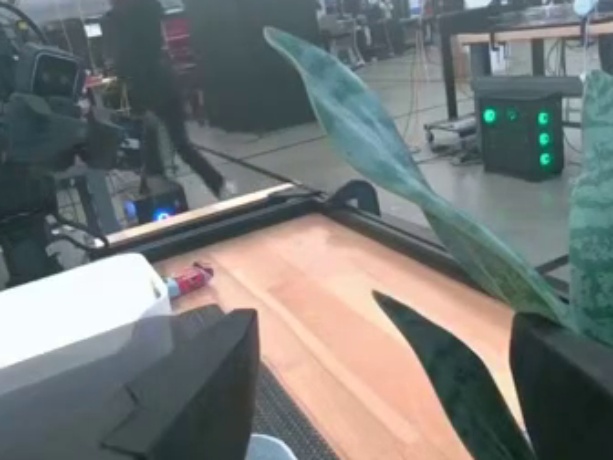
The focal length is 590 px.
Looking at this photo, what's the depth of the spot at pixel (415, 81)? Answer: 5.01 m.
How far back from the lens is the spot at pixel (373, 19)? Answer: 4.97 m.
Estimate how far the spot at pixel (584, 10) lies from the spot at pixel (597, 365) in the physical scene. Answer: 3.40 m.
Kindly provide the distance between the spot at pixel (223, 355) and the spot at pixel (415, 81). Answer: 5.18 m.
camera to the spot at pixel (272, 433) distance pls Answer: 0.38 m.
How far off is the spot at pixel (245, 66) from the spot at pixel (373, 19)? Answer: 1.14 m.
